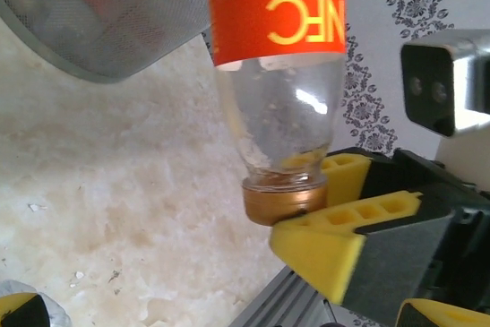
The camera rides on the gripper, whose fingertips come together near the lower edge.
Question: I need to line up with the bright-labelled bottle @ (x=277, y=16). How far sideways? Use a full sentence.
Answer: To be in line with the bright-labelled bottle @ (x=277, y=16), the fingertips should slide 2.0 cm to the right.

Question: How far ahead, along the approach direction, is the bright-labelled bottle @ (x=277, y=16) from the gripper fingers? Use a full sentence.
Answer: In the gripper's forward direction, the gap from the tips to the bright-labelled bottle @ (x=277, y=16) measures 7.3 cm.

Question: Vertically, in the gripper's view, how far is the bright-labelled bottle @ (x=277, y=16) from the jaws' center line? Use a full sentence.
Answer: To line the gripper up with the bright-labelled bottle @ (x=277, y=16) in its own frame, it must move 7.1 cm up.

